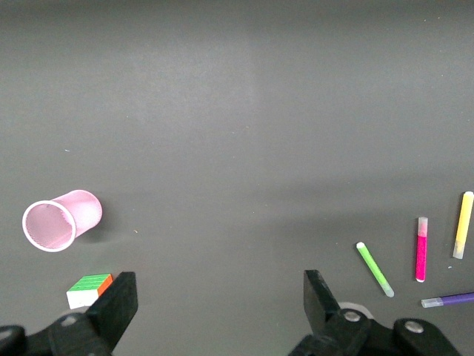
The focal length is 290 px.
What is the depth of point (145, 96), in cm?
52.1
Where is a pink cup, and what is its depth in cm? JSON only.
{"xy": [61, 221], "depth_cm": 55.2}
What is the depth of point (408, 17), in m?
0.48
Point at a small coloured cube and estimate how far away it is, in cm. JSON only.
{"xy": [89, 289], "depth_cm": 54.6}
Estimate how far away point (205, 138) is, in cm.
53.3
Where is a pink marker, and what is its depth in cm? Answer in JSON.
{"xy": [421, 249], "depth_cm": 55.3}
